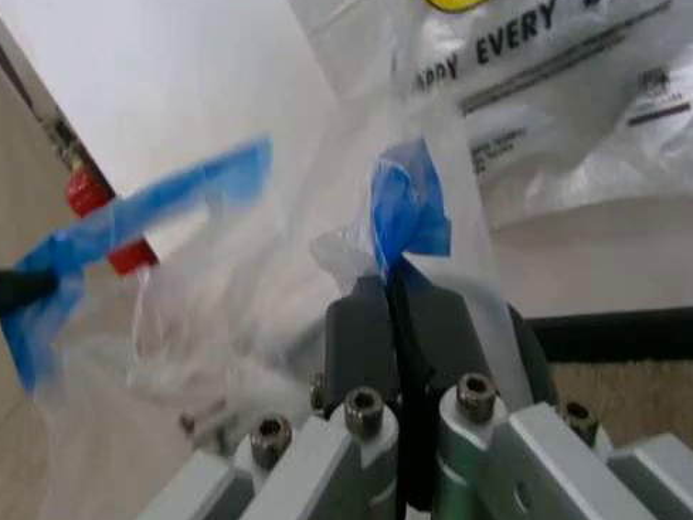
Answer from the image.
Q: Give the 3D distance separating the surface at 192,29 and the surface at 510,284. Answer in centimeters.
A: 45.8cm.
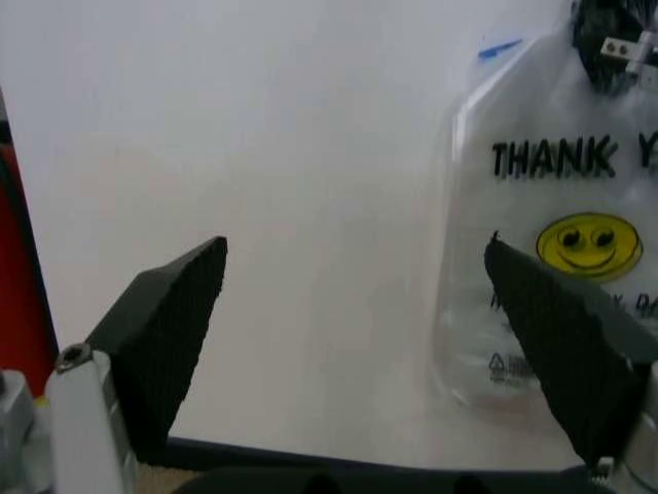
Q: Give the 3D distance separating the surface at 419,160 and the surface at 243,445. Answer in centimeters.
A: 46.7cm.
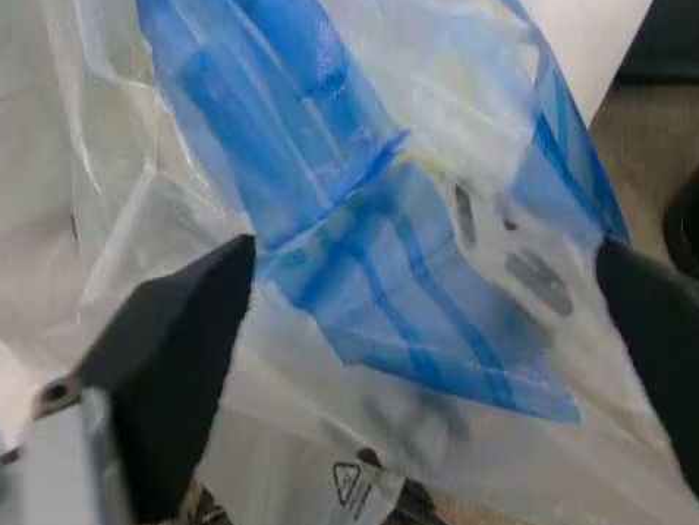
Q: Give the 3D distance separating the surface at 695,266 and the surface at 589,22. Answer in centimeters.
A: 35.0cm.
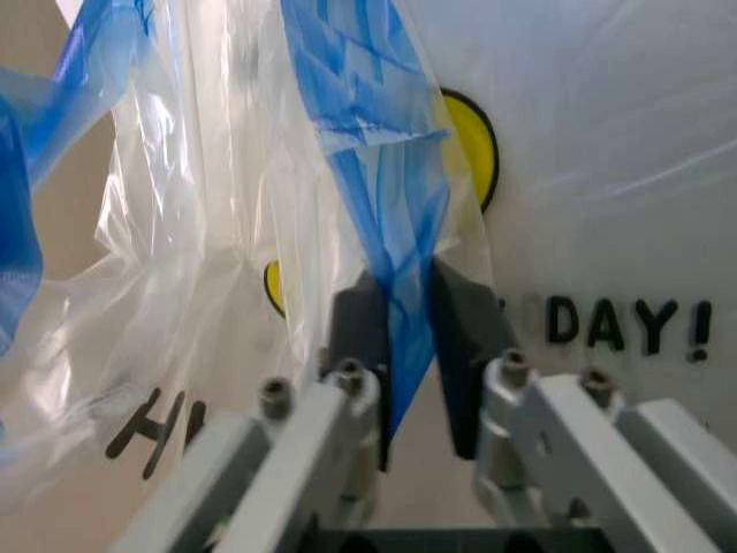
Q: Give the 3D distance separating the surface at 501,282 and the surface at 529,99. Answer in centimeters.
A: 5.7cm.
